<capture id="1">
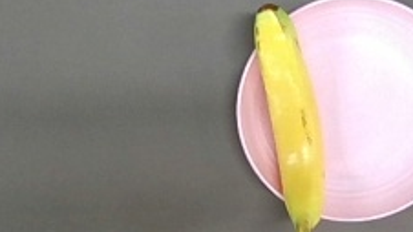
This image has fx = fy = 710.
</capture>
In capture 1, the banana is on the right.
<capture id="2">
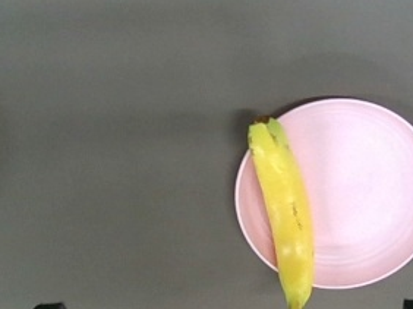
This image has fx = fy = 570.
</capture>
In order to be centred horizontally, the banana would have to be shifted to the left.
